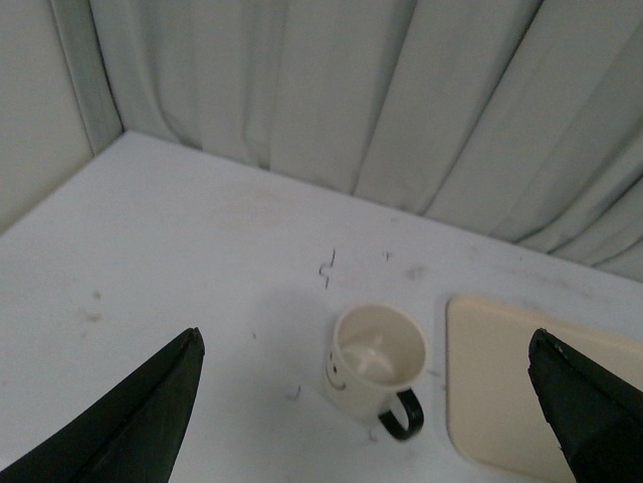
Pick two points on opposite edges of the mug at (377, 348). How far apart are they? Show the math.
Actual size ≈ 11.2 cm
Endpoints: (373, 418), (380, 304)
Size in the image = √((380 − 373)² + (418 − 304)²) = 114 px
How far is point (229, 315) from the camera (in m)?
0.462
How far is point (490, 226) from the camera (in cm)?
61.9
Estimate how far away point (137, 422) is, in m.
0.071
